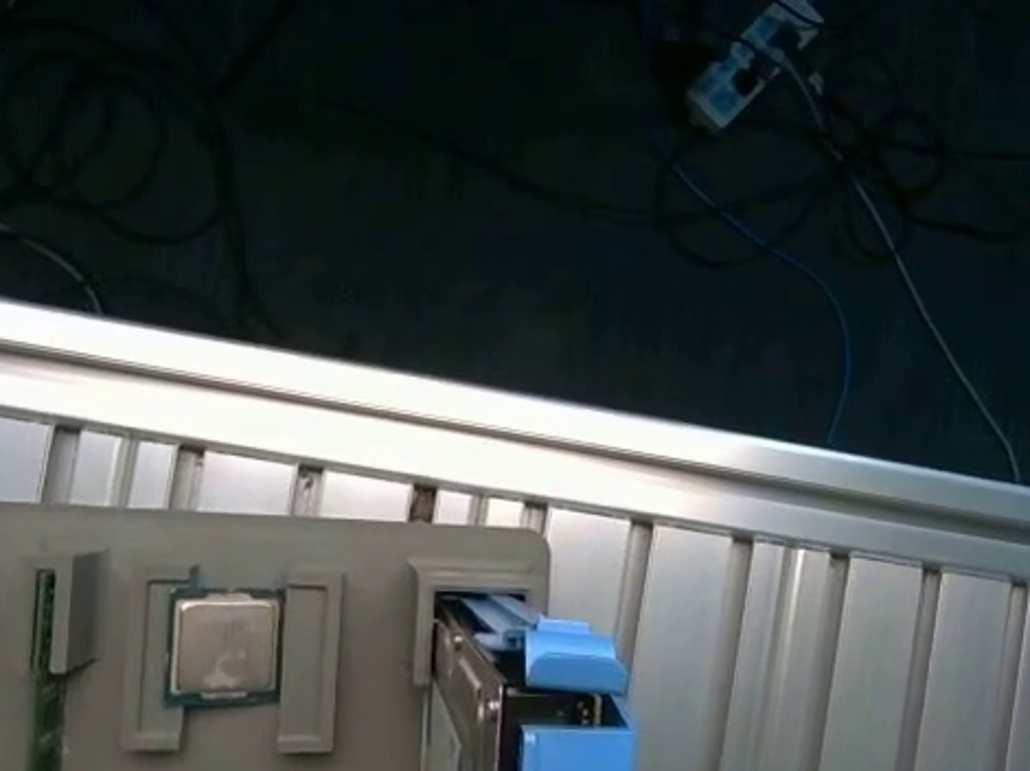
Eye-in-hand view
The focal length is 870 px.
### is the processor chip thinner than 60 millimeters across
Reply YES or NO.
YES

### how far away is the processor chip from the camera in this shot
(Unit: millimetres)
280 millimeters

